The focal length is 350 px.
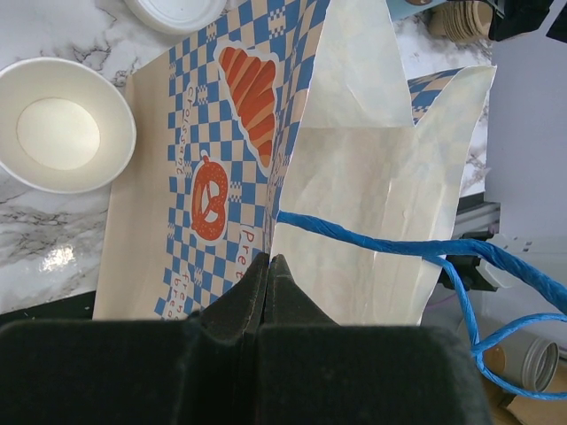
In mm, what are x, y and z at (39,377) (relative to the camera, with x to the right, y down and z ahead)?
(-22, 14, 31)

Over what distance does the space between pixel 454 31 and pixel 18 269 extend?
2.067 ft

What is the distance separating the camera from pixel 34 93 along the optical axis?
278 mm

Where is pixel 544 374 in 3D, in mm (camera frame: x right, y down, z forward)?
(500, 304, 663)

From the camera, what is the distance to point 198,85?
210 millimetres

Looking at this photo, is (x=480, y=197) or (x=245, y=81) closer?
(x=245, y=81)

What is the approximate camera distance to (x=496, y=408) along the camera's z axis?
0.69 metres

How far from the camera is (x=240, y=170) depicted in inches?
7.11

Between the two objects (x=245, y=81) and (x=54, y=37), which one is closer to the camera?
(x=245, y=81)

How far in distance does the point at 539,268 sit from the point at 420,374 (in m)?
0.48

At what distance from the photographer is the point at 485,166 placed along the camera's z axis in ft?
2.44

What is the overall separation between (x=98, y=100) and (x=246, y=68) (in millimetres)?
174

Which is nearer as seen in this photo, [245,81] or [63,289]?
[245,81]

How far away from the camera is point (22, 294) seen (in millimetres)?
304

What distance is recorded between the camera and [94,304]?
0.34m

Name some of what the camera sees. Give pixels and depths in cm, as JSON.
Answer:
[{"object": "lidless paper cup", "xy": [62, 133], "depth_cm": 30.4}, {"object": "blue-chequered paper bag", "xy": [221, 159], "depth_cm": 19.5}]

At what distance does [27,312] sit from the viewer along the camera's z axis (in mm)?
309

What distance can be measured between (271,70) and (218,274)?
0.362 feet
